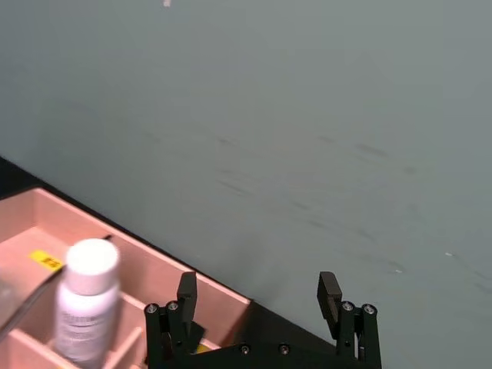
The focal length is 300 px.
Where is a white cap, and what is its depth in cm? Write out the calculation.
Position in the image: (93, 259)
Endpoints: (91, 239), (91, 294)
Size in the image = 294 - 239 = 55 px
Physical size ≈ 3.9 cm
Depth = focal length · physical size / size in the image = 300 · 3.9 / 55 = 21.3 cm
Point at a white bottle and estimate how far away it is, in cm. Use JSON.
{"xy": [88, 294], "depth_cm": 21.5}
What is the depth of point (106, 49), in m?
0.437
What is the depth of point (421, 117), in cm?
32.5
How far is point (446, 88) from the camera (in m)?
0.308
